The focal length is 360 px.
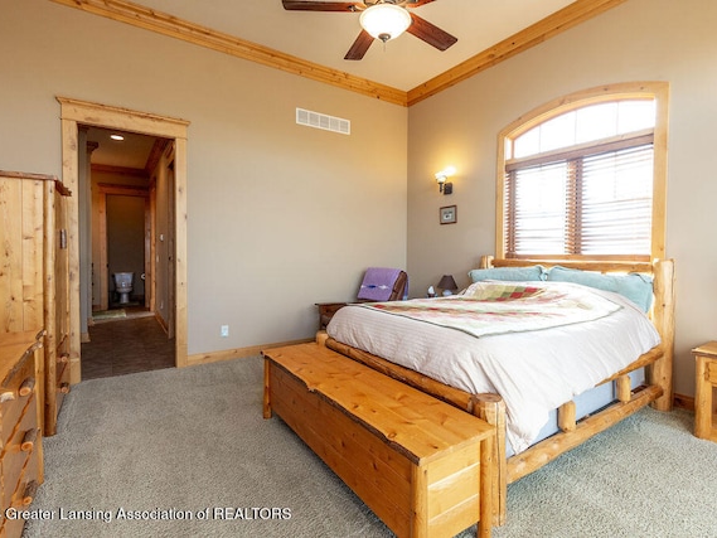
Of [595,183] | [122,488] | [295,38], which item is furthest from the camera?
[295,38]

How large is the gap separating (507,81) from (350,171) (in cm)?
201

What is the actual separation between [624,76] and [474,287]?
2086 millimetres

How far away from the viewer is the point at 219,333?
3.81 meters

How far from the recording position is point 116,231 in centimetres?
821

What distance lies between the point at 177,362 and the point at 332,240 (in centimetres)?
214

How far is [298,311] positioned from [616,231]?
3263 millimetres

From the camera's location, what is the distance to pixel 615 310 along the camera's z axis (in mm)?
2356

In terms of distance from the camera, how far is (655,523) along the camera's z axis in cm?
146

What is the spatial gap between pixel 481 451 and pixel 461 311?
112cm

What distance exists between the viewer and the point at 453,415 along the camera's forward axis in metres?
1.46

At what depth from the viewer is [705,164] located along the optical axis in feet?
8.10

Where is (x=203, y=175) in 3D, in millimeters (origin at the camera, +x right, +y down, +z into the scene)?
(-1549, -935, 3671)

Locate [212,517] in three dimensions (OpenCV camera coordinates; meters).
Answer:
(-0.62, 1.05, 1.55)

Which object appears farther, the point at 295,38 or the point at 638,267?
the point at 295,38

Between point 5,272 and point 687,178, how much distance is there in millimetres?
4374

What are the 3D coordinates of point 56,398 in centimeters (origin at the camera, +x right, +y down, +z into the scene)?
(-191, 82, 233)

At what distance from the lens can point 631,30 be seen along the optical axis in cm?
282

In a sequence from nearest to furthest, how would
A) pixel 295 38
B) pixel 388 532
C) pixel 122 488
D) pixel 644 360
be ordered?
pixel 388 532, pixel 122 488, pixel 644 360, pixel 295 38

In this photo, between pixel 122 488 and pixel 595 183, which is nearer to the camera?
pixel 122 488

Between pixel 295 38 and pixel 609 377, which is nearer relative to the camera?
pixel 609 377

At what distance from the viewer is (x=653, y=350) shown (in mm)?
2458

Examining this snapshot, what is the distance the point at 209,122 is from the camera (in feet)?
12.1
